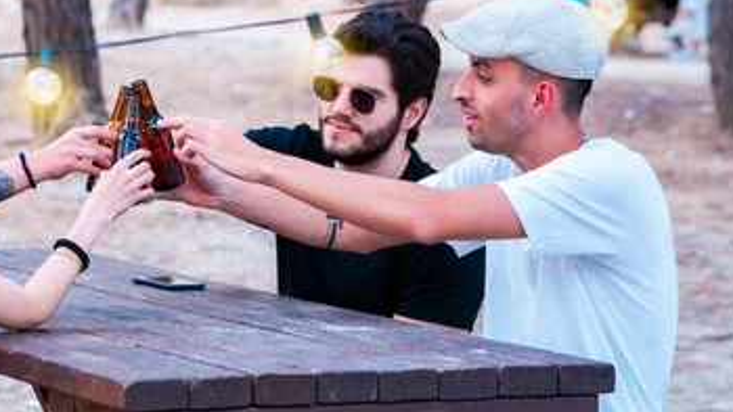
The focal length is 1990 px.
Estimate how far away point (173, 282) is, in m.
4.621
